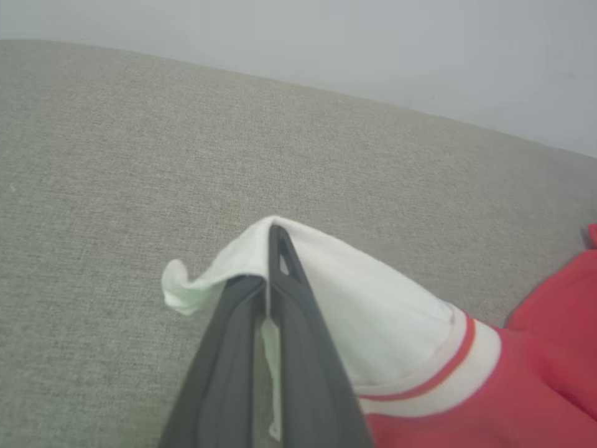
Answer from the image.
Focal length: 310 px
The pale wall at <379, 43> is how far from the camera?
(A) 50.4 cm (B) 23.7 cm
A
Who's farther from the camera here, point <528, 155> or point <164, 364>?
(A) point <164, 364> (B) point <528, 155>
B
What's the camera's distance to point <402, 188>?
(A) 57.1 cm (B) 121.7 cm (C) 259.3 cm (D) 26.8 cm
D
How far away does point <576, 70> sit from the point where this was shot?
(A) 81.6 cm (B) 55.8 cm
B
